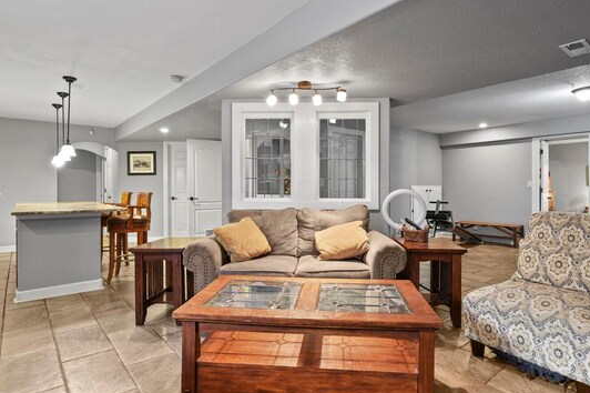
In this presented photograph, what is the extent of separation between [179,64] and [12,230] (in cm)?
469

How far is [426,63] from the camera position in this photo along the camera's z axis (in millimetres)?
2817

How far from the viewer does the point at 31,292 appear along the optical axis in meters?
3.45

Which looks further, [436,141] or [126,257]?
[436,141]

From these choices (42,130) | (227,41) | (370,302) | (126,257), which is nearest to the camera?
(370,302)

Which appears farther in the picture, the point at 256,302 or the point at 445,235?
the point at 445,235

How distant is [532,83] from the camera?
387 centimetres

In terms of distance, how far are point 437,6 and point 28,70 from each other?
399 cm

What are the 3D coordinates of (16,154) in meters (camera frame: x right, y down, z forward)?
(-4.72, -0.71, 5.93)

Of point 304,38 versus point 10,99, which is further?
point 10,99

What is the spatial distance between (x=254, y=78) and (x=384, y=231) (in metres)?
2.19

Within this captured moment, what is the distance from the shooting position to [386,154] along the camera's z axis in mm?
3865

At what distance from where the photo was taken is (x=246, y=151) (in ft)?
13.4

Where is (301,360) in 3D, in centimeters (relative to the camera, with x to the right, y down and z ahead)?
(3, 86, 183)

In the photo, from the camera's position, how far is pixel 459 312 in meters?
2.75

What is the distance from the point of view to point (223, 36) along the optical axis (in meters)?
2.87

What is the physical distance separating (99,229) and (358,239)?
2810 millimetres

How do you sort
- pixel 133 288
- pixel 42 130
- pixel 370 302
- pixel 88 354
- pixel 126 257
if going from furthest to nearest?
pixel 42 130 → pixel 126 257 → pixel 133 288 → pixel 88 354 → pixel 370 302

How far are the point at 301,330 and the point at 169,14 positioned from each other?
2.34 metres

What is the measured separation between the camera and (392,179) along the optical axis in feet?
22.2

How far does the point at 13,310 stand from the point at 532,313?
408 centimetres

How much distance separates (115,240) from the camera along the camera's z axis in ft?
15.5

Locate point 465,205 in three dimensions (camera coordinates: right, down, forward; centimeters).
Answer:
(370, 20, 741)
